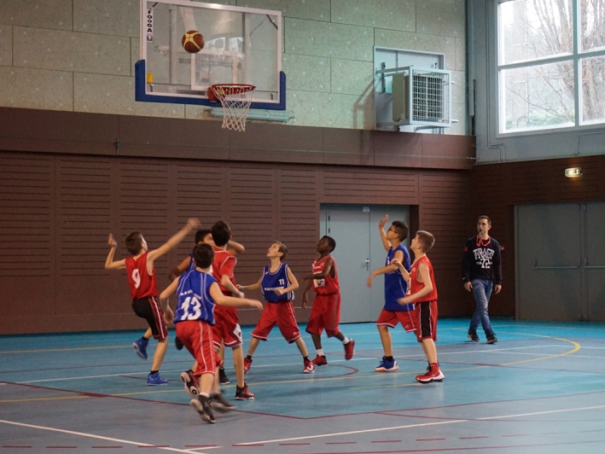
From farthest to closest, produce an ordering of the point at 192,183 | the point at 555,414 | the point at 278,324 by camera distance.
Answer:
the point at 192,183 → the point at 278,324 → the point at 555,414

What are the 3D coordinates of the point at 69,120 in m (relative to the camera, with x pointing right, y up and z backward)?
(-4.86, 2.22, -18.56)

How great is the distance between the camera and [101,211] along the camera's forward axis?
19060mm

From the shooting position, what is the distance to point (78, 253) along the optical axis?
18.8m

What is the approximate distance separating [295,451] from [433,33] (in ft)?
60.7

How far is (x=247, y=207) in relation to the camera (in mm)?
20760

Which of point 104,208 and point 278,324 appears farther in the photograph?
point 104,208

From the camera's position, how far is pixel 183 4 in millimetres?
15718

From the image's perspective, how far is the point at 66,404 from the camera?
29.5ft

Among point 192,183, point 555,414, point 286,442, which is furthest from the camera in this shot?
point 192,183

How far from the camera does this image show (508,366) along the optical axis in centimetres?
1217

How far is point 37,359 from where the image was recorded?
45.2 feet

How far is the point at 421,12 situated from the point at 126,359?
1344 centimetres

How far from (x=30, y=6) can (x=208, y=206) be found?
224 inches

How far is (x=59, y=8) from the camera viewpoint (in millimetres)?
18525

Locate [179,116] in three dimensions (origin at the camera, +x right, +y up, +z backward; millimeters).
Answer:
(-2759, 2481, -19973)

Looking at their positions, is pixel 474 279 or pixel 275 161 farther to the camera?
pixel 275 161

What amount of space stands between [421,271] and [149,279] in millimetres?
3241

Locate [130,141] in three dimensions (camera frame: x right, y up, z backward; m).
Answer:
(-3.71, 1.85, -19.22)

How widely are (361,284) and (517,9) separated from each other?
26.6 ft

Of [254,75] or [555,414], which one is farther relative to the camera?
[254,75]

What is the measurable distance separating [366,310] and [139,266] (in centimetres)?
1259

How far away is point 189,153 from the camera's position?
65.2ft
